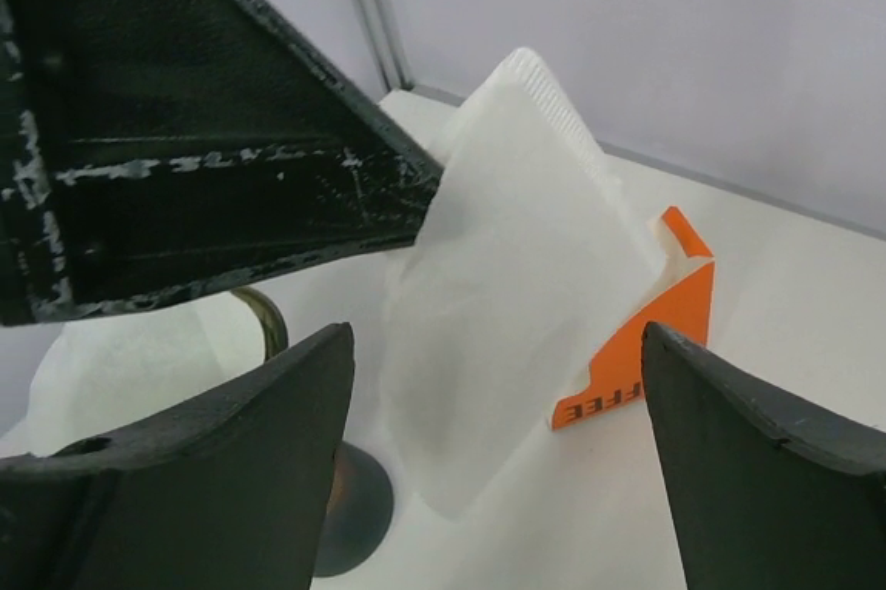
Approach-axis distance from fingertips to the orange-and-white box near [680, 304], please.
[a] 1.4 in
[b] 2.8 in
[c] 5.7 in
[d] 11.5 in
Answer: c
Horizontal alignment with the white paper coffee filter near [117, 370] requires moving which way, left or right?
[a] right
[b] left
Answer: b
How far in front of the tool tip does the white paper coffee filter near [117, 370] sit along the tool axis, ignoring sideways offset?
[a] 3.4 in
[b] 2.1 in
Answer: b
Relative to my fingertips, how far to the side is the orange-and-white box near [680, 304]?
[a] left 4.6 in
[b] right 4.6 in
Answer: b
